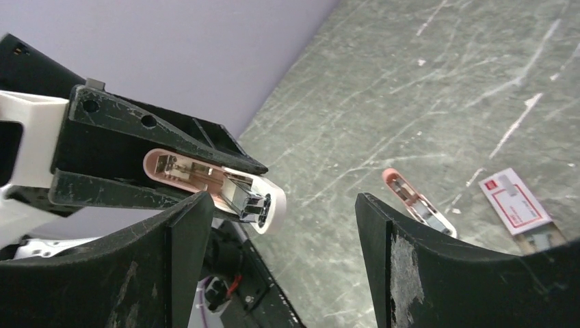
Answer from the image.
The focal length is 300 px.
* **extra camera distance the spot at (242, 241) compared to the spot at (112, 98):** 0.395 m.
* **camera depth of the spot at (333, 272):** 0.433 m.
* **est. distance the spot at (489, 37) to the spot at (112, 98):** 0.492 m.
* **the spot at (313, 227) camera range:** 0.489 m.
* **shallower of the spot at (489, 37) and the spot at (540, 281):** The spot at (540, 281).
